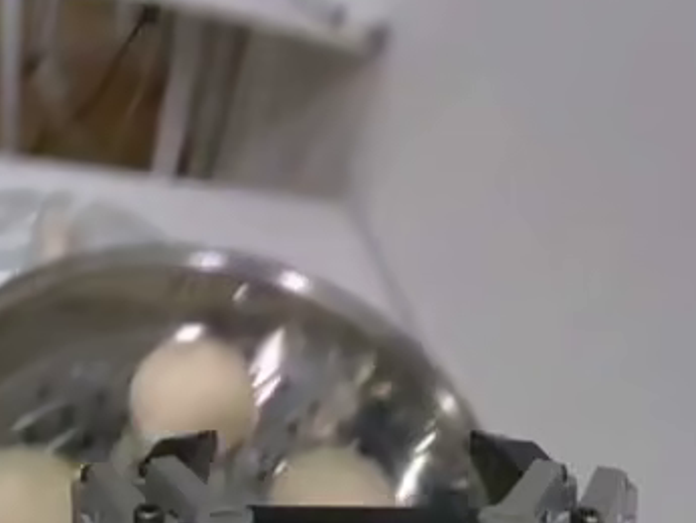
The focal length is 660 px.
distance the surface at x=188, y=416 to the surface at x=608, y=489 (m):
0.247
the surface at x=218, y=419 or the surface at x=495, y=67 in front:
surface at x=218, y=419
depth of the surface at x=608, y=489 (m):
0.166
the surface at x=245, y=77 depth estimate (m):
1.540
the surface at x=51, y=358 distance from lens (m):
0.390
closest to lens, the surface at x=265, y=120 or the surface at x=188, y=416:
surface at x=188, y=416
range the surface at x=495, y=67 to the surface at x=265, y=120 (m):
0.754
